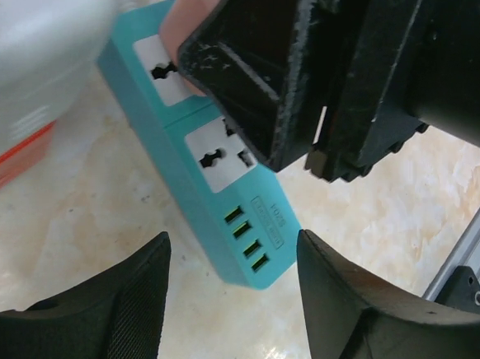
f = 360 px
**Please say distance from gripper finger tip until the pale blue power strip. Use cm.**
4.7 centimeters.

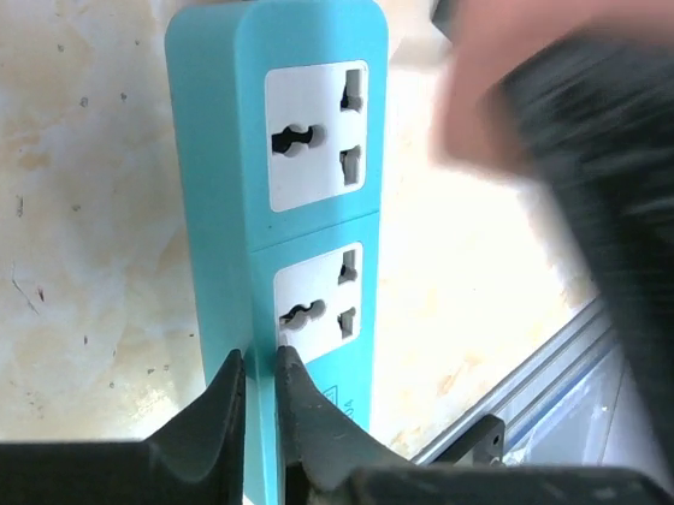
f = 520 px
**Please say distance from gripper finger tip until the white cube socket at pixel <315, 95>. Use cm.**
7.1 centimeters.

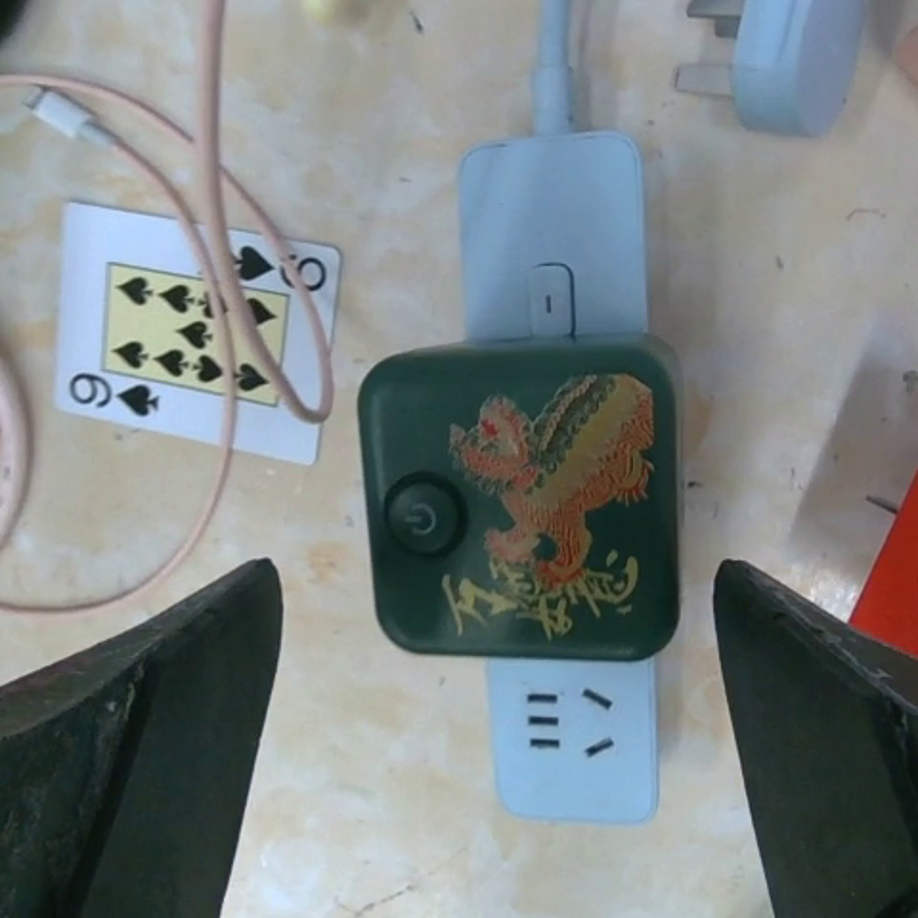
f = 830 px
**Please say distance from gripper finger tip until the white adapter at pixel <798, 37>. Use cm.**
12.3 centimeters.

